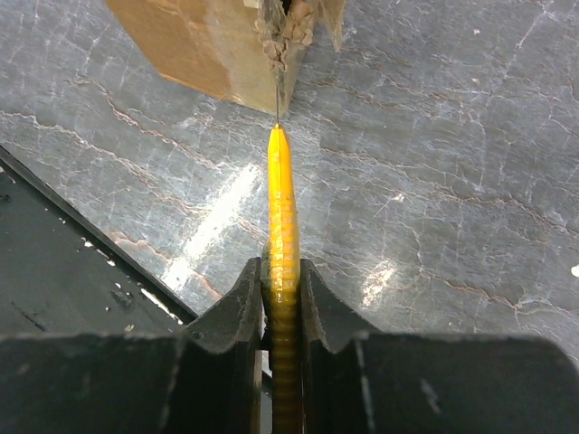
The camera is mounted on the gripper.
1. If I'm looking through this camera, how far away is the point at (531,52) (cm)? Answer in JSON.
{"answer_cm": 18.3}
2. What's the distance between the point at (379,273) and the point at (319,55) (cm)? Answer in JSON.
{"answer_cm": 12.5}
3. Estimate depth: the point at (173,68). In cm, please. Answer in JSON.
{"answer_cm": 17.6}
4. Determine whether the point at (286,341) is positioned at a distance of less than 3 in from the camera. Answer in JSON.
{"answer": false}
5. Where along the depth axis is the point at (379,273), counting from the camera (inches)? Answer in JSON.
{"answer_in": 7.6}
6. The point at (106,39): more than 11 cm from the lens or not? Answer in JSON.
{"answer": true}
